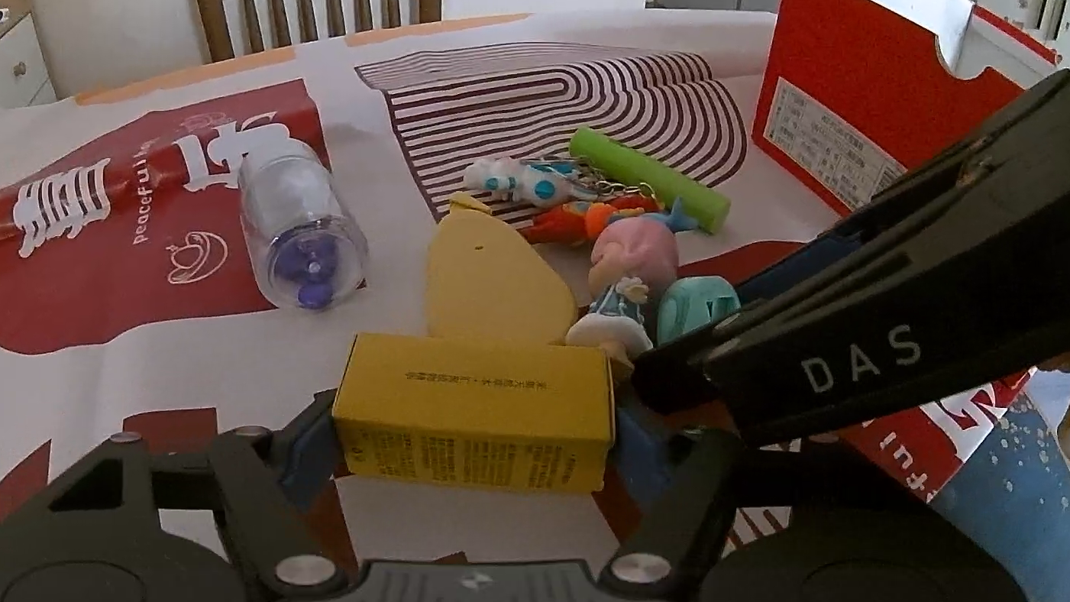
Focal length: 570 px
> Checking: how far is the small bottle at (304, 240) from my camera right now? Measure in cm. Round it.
19 centimetres.
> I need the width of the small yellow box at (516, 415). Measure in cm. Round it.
4 centimetres.
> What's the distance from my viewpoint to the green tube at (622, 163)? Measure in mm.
250 millimetres.
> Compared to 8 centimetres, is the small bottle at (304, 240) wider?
Nope.
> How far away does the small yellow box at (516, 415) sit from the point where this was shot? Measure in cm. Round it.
13 centimetres.
